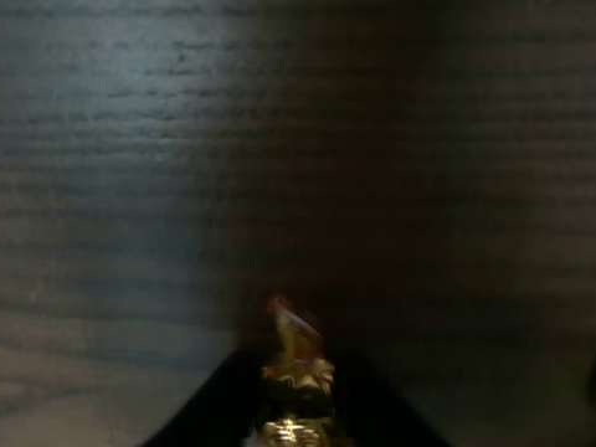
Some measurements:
Guess how far point 200,142 is from the lens. Tell me briefly.
Somewhere near 77 millimeters.
If I'm looking through this camera, how far away is point 148,356? Tell me briefly.
Somewhere near 94 millimeters.
the depth at point 124,184? Answer in a sentence.
Point 124,184 sits about 80 millimeters away.
How far away from the viewer does point 514,109 sit? Tell me briefly.
Around 74 millimeters.
So how far is point 237,291 from point 130,287? Tell me briefly.
Looks like 23 millimeters.
What's the distance to point 130,287 from the camera position? Tell me briefly.
About 88 millimeters from the camera.
Please give distance of point 514,109 from point 587,81. Tell me briefly.
Roughly 13 millimeters in a straight line.
